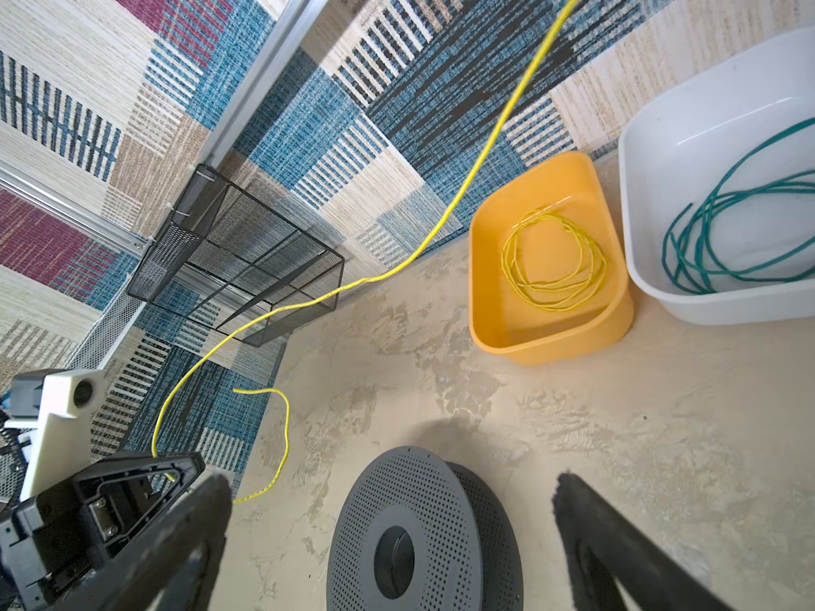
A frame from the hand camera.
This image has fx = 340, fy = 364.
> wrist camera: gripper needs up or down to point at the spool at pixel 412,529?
down
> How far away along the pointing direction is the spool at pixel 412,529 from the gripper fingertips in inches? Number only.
6
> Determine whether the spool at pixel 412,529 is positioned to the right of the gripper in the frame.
yep
